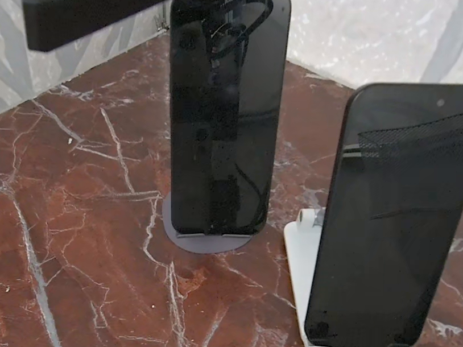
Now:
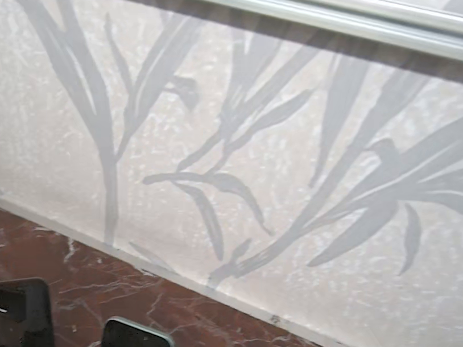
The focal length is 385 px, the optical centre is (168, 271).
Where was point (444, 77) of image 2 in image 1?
out of view
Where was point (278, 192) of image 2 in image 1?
out of view
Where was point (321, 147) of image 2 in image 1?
out of view
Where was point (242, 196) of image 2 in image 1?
out of view
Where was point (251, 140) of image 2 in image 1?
out of view
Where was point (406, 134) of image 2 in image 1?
out of view
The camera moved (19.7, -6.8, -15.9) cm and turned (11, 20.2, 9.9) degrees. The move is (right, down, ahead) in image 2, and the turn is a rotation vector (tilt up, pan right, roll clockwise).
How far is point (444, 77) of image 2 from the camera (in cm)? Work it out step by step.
Match in image 1: out of view, so can't triangulate
Estimated depth ~ 39.0 cm
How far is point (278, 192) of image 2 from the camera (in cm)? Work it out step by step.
Match in image 1: out of view, so can't triangulate
Estimated depth ~ 52.9 cm
